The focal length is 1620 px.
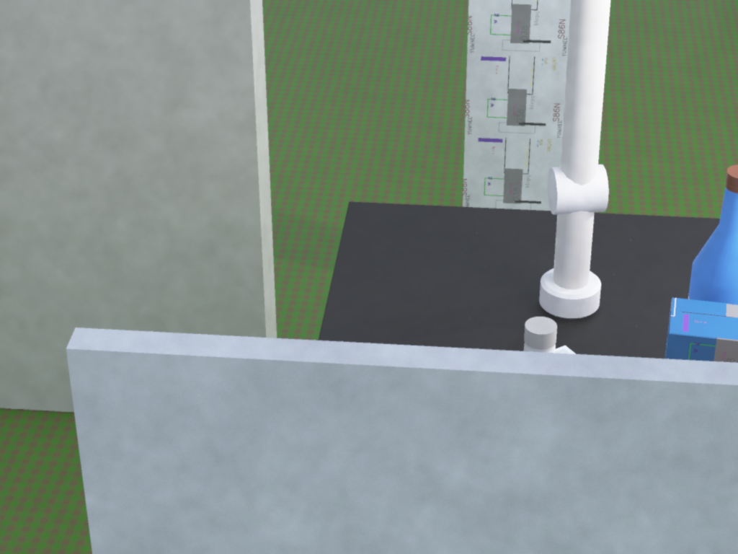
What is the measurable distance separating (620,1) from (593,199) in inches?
105.75

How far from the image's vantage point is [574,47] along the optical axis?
5.837 ft

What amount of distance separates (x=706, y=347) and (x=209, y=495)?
78.7 centimetres

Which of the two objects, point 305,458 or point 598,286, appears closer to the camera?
point 305,458

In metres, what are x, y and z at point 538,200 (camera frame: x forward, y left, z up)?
(3.050, -0.318, 0.143)

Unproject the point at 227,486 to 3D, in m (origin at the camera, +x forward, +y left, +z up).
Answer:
(0.901, 0.079, -0.116)

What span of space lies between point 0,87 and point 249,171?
0.410 m

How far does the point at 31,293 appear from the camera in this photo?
9.017 ft

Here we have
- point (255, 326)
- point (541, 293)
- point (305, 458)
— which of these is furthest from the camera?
point (255, 326)

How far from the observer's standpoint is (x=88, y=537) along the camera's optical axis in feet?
8.538

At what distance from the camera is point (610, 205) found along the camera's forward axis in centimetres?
349.0

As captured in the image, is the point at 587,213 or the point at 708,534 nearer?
the point at 708,534

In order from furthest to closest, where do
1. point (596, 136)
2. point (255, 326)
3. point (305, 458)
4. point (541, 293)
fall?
point (255, 326) > point (541, 293) > point (596, 136) > point (305, 458)

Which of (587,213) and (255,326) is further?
(255,326)

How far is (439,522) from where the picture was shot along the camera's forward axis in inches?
35.41

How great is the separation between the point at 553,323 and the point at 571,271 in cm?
40.6

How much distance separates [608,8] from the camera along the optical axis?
1760mm

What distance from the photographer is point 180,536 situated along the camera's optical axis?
924mm

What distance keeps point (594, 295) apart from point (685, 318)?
346 mm

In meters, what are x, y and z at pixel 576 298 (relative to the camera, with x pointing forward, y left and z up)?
(1.926, -0.247, -0.025)

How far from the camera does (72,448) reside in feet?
9.174

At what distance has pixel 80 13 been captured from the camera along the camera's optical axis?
2460 mm

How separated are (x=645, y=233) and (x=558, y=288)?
0.232 meters
